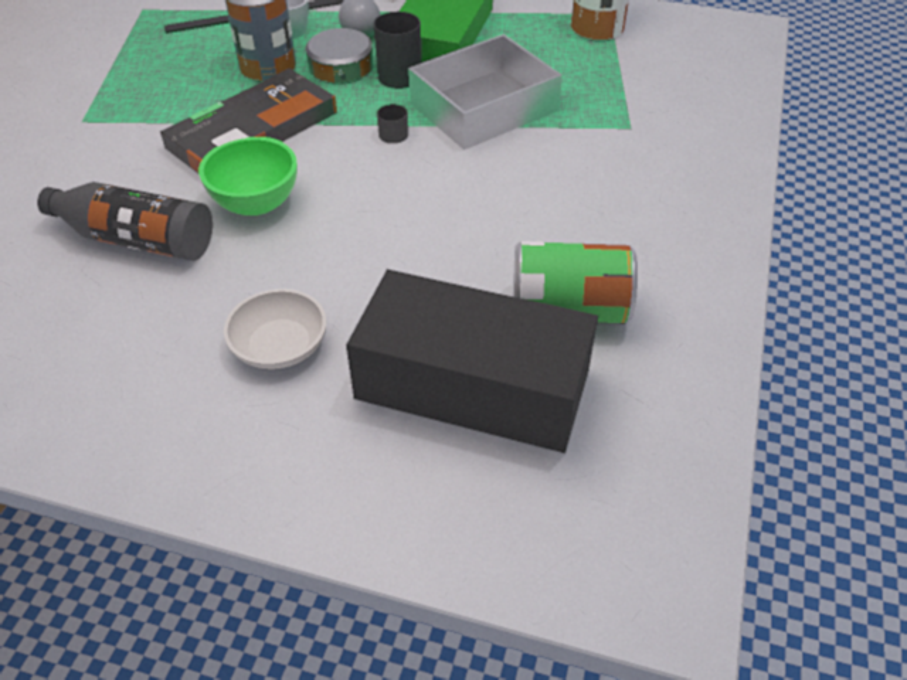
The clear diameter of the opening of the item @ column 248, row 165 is 9.2 cm.
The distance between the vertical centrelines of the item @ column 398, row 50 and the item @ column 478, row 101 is 12.8 cm.
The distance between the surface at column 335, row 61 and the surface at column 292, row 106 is 9.8 cm.
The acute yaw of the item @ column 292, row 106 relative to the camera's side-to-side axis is 45°.
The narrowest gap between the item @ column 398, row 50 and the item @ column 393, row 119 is 8.0 cm.
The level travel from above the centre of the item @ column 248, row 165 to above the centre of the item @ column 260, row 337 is 21.2 cm.
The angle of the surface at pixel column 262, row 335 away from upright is 89°.
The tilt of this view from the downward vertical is 42°.
